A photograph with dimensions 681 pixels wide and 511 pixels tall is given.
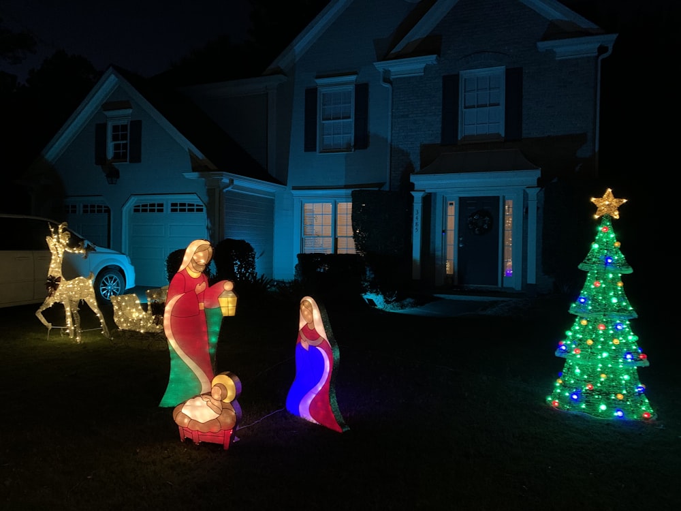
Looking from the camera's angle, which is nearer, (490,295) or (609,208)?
(609,208)

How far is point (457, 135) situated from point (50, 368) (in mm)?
9876

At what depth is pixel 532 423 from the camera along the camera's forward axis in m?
4.93

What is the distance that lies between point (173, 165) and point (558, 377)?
1124cm

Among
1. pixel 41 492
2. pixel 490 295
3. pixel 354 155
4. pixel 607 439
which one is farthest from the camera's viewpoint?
pixel 354 155

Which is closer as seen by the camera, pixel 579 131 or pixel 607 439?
pixel 607 439

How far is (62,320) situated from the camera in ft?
32.0

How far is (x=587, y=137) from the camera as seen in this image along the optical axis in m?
12.2

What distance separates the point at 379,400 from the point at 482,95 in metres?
9.62

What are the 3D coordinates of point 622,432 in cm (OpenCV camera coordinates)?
(232, 146, 473)

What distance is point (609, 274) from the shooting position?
535cm

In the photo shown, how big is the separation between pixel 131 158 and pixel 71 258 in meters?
4.73

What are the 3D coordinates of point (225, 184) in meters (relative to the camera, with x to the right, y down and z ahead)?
(-2.75, -1.70, 13.73)

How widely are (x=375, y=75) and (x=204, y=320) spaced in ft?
35.7

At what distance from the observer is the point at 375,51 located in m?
14.4

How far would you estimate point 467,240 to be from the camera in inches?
525

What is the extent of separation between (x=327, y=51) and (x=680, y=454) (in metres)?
13.0

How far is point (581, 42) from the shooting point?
12.0 meters

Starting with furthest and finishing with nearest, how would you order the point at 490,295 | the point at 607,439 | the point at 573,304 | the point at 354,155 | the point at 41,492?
1. the point at 354,155
2. the point at 490,295
3. the point at 573,304
4. the point at 607,439
5. the point at 41,492

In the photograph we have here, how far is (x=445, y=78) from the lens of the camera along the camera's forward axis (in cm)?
1334

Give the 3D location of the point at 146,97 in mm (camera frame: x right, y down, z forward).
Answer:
(-4947, -4011, 14602)

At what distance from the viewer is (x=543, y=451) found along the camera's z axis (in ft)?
14.2
